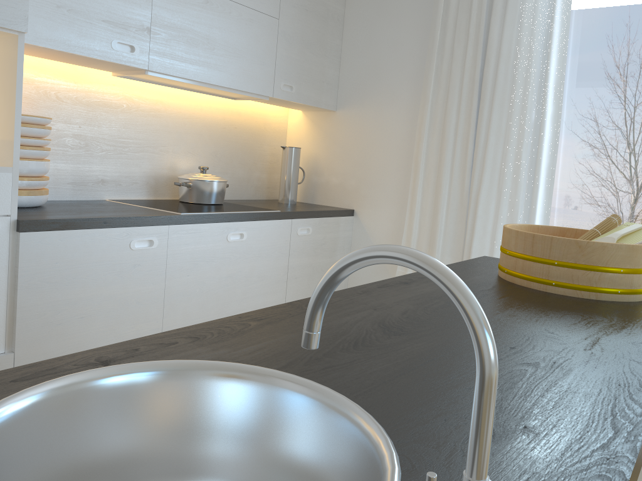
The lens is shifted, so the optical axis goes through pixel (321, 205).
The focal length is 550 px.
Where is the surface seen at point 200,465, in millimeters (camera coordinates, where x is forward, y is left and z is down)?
(683, 148, 320)

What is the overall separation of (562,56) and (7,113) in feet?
7.84

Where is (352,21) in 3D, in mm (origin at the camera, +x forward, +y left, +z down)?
(3412, -195, -1132)

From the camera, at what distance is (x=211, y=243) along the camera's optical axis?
98.4 inches

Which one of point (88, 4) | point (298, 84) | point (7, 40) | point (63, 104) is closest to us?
point (7, 40)

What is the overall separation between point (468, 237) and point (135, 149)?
1.76m

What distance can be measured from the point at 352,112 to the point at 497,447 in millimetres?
2985

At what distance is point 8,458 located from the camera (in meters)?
0.54

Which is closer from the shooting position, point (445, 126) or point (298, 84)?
point (445, 126)

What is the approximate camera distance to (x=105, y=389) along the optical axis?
65 cm

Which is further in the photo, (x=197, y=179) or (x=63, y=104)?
(x=197, y=179)

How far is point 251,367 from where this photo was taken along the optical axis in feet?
2.29

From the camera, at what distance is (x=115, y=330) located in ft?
7.04

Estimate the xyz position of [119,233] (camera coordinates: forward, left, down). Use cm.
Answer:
(211, 77, 11)

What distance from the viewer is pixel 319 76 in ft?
10.9

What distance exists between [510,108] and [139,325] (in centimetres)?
200

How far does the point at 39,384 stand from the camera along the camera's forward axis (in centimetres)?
60

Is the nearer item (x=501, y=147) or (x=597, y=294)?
(x=597, y=294)

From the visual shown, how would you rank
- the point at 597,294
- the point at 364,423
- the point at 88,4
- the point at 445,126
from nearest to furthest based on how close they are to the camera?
1. the point at 364,423
2. the point at 597,294
3. the point at 88,4
4. the point at 445,126

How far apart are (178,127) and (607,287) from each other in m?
2.32

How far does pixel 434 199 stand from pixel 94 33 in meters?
1.85

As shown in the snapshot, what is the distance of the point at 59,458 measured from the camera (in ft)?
1.97

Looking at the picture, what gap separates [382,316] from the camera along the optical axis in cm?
100
